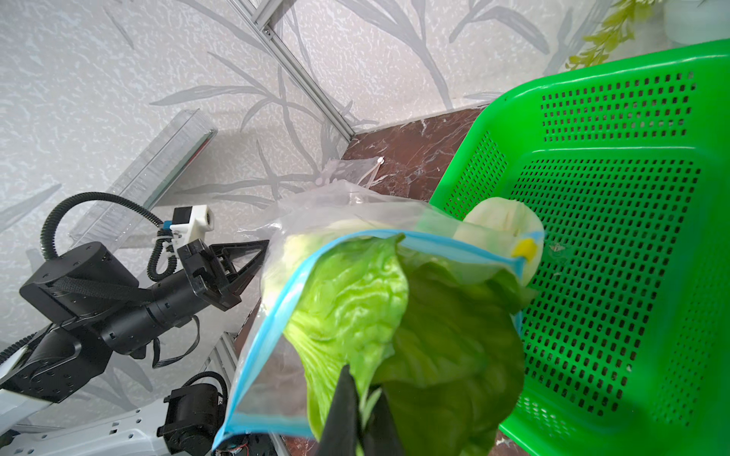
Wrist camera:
**Question:** Along the viewing direction, how far away is the spot at pixel (243, 245)?
A: 0.18 m
B: 0.36 m
**Answer:** B

**Question:** Say which is more distant from the camera: the spot at pixel (356, 359) or the spot at pixel (162, 122).
A: the spot at pixel (356, 359)
B: the spot at pixel (162, 122)
**Answer:** B

**Question:** Need to know if the spot at pixel (589, 159) is further from the camera than the spot at pixel (278, 438).
A: No
B: Yes
**Answer:** A

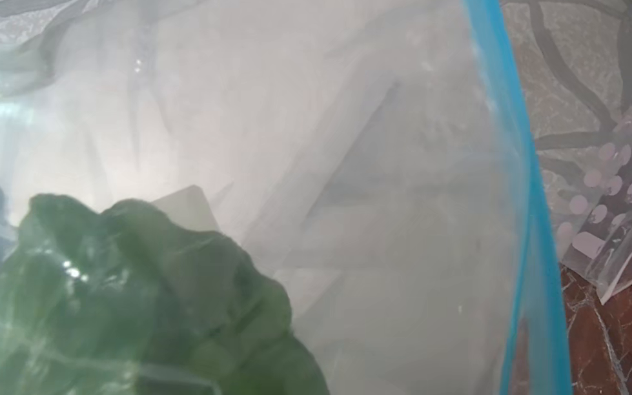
**Question:** Along the viewing direction, how far away is the spot at pixel (574, 255)?
A: 1.78 m
B: 0.51 m
C: 0.95 m
**Answer:** B

**Question:** Say which is more distant from the camera: the spot at pixel (579, 282) or the spot at pixel (594, 109).
A: the spot at pixel (594, 109)
B: the spot at pixel (579, 282)
**Answer:** A

**Question:** Need to know if the spot at pixel (543, 72) is further from the camera than the spot at pixel (618, 192).
A: No
B: Yes
**Answer:** B

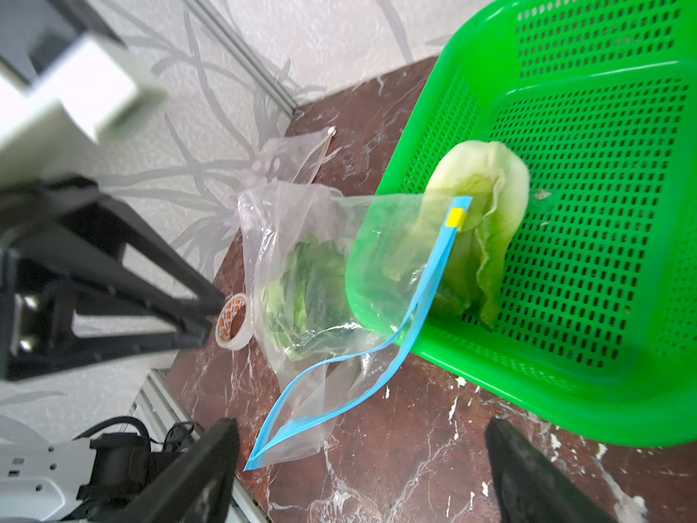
**Question:** Along the viewing direction, how far away is the spot at pixel (74, 225)?
A: 0.04 m
B: 0.02 m
C: 0.15 m
D: 0.08 m
**Answer:** C

**Question:** Say which is more distant from the camera: the spot at pixel (145, 179) or the spot at pixel (517, 275).
A: the spot at pixel (145, 179)
B: the spot at pixel (517, 275)
**Answer:** A

**Question:** Need to know if the spot at pixel (362, 501) is further from the camera than the spot at pixel (507, 76).
A: No
B: Yes
**Answer:** A

